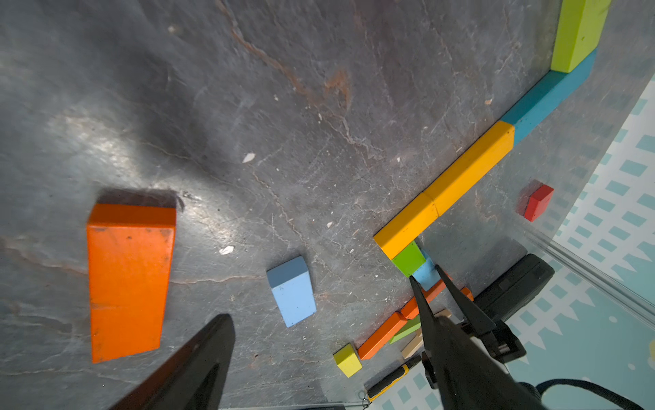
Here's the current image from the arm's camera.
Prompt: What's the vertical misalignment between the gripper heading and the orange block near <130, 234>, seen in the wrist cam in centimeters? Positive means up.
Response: +3.3

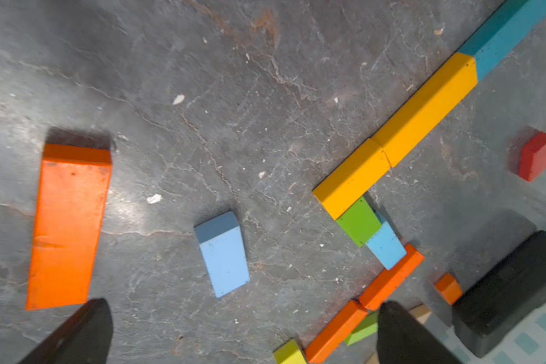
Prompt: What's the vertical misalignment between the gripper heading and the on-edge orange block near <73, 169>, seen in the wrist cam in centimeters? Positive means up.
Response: +1.9

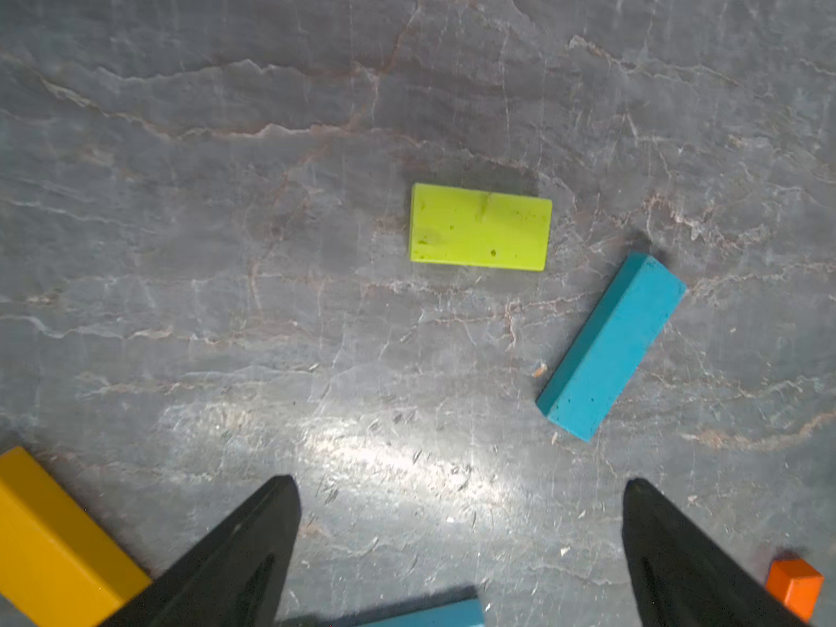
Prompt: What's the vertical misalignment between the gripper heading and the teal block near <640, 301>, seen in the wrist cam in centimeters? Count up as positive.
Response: +0.7

